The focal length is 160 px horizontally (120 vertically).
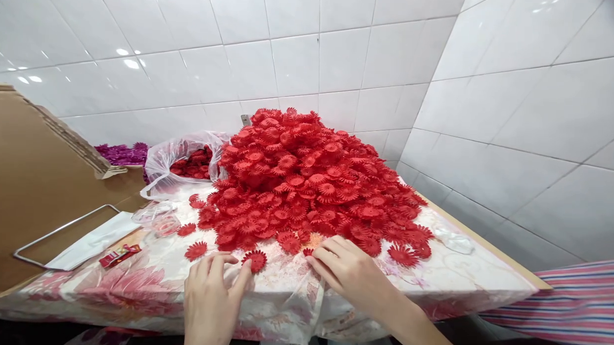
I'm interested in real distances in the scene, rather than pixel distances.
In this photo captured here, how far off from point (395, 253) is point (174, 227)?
452mm

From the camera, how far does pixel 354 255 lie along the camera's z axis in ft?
0.67

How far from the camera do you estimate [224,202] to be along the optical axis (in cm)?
37.7

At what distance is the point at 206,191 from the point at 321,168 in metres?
0.39

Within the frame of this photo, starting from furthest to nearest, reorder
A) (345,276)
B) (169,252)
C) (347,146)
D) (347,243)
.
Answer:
(347,146)
(169,252)
(347,243)
(345,276)

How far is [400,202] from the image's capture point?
0.38 metres

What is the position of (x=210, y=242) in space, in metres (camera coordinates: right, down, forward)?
(-0.196, 0.187, 0.292)

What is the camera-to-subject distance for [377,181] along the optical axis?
0.39 m

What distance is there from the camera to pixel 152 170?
40.6cm

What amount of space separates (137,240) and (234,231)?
0.23m

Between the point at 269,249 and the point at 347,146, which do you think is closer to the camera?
the point at 269,249

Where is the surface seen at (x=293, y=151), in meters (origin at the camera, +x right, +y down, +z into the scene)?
(-0.037, -0.073, 0.402)

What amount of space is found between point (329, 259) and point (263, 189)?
0.918 feet

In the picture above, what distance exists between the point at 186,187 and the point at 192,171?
83 millimetres

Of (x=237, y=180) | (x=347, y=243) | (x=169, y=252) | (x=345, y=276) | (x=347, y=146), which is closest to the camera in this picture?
(x=345, y=276)

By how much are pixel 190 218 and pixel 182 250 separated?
114mm

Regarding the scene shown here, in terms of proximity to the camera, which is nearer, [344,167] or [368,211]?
[368,211]

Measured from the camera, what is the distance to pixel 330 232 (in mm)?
316

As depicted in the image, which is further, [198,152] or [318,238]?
[198,152]

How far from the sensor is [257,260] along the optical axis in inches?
10.14

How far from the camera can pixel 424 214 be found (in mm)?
373

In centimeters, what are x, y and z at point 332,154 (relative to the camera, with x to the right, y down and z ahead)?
(6.0, -5.8, 39.1)

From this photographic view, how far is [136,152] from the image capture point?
1.686ft
